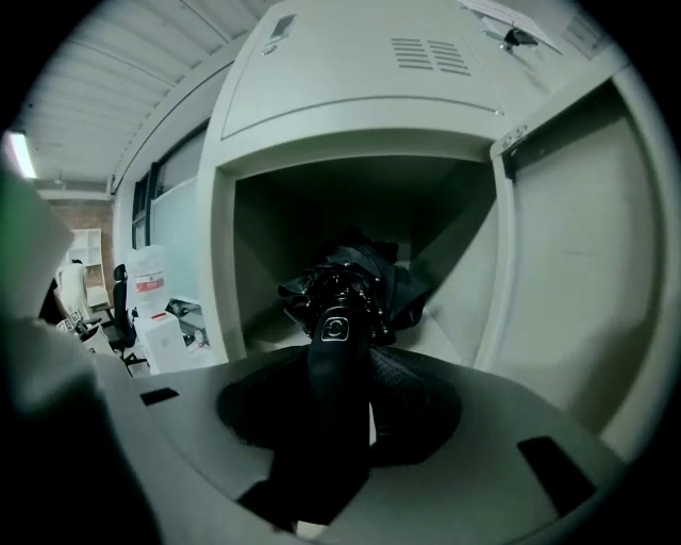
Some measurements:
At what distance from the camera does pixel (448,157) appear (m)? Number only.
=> 0.105
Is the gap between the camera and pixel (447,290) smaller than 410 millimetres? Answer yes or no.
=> Yes.
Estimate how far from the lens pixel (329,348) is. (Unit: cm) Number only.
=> 8.7
